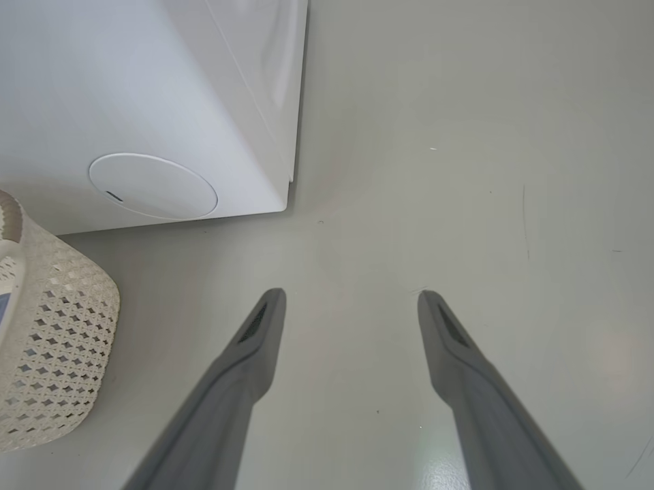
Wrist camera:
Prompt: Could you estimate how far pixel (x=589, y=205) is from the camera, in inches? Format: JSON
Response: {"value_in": 11.5}

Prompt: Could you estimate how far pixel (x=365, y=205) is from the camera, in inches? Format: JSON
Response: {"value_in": 13.6}

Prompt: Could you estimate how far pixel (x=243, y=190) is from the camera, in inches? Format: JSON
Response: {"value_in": 12.0}

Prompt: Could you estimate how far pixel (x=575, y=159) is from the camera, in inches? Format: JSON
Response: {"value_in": 12.3}

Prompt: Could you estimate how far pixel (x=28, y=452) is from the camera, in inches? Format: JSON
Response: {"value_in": 12.8}

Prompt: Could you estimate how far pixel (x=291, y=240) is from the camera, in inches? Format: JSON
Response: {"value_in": 13.8}

